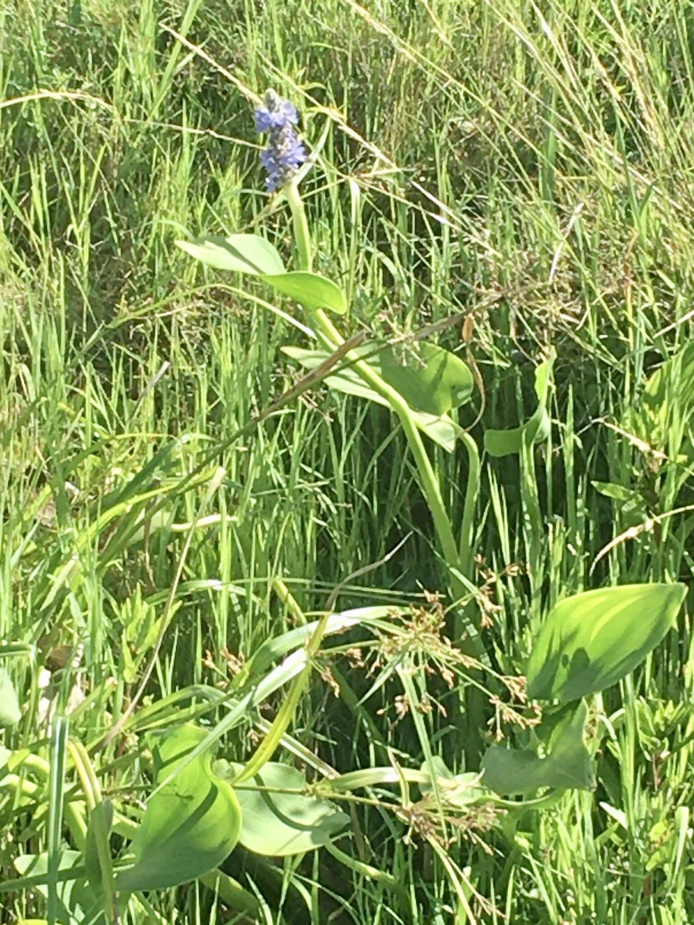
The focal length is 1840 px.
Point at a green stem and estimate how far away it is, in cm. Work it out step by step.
Position in the image: (385, 394)
Opposite edges: (285, 189), (463, 594)
Apparent span = √((463 - 285)² + (594 - 189)²) = 442 px
True span ≈ 37.4 cm
Distance = focal length × true span / apparent span = 1840 × 37.4 / 442 = 155.7 cm
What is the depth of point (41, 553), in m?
1.627
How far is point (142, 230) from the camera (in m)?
1.994
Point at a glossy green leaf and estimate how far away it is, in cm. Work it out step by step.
Position in the image: (363, 391)
Opposite edges: (283, 347), (453, 437)
Apparent span = √((453 - 283)² + (437 - 347)²) = 192 px
True span ≈ 16.7 cm
Distance = focal length × true span / apparent span = 1840 × 16.7 / 192 = 160.0 cm
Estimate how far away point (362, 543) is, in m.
1.720
